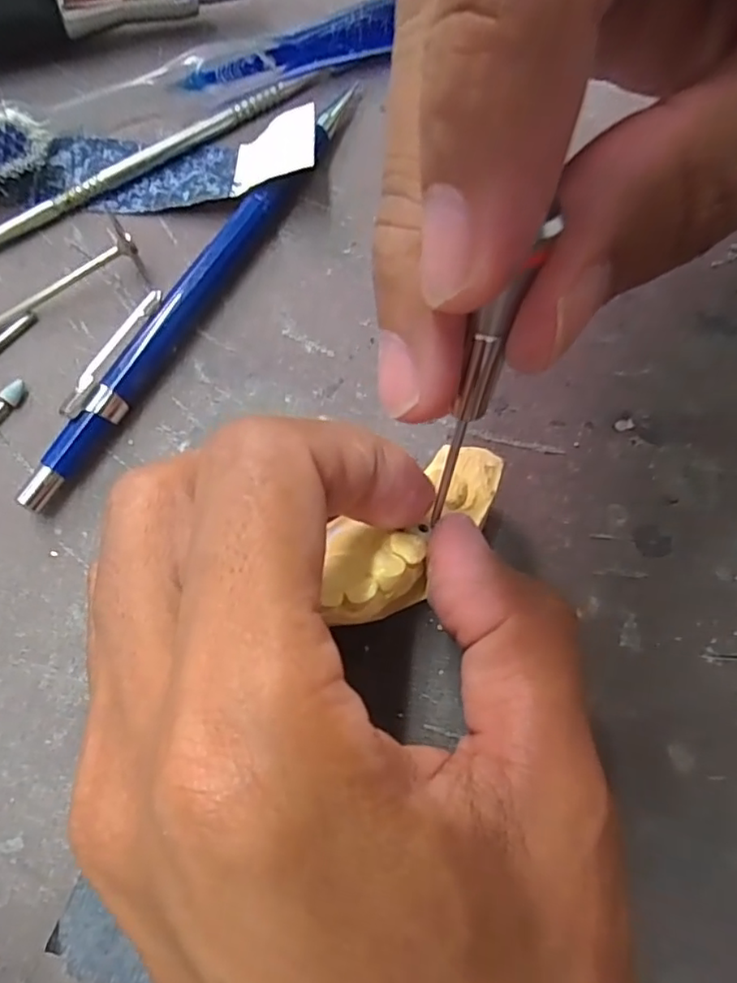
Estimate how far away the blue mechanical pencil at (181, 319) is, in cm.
14.5
